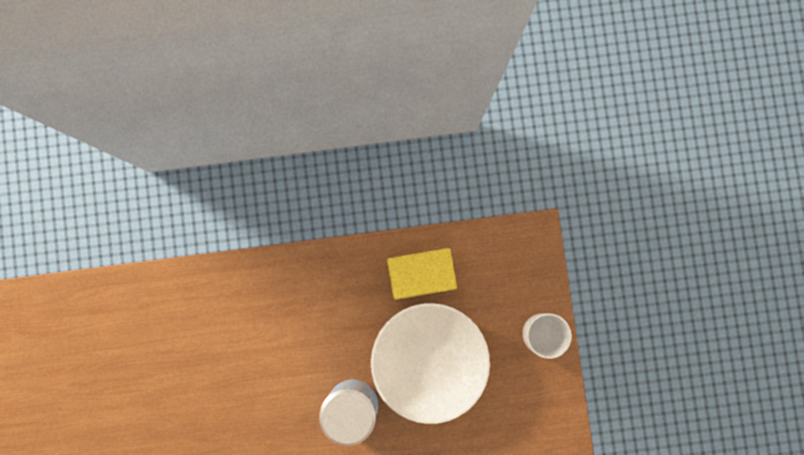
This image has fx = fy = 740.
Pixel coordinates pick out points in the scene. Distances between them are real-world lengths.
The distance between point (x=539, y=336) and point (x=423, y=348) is 17.2 centimeters.
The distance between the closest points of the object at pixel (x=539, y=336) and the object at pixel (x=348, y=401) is 23.0 centimeters.
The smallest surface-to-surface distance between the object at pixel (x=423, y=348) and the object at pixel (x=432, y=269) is 1.6 centimeters.
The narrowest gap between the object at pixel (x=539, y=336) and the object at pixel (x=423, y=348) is 5.7 centimeters.
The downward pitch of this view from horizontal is 85 deg.
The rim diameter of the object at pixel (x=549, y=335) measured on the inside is 5.8 centimeters.
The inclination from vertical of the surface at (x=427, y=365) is 90 deg.
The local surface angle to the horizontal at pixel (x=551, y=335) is 0 deg.
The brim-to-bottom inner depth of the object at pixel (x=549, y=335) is 4.1 centimeters.
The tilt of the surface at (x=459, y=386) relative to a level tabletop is 35 deg.
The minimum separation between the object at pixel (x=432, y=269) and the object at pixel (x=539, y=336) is 11.5 centimeters.
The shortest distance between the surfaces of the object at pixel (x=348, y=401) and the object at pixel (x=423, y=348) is 0.9 centimeters.
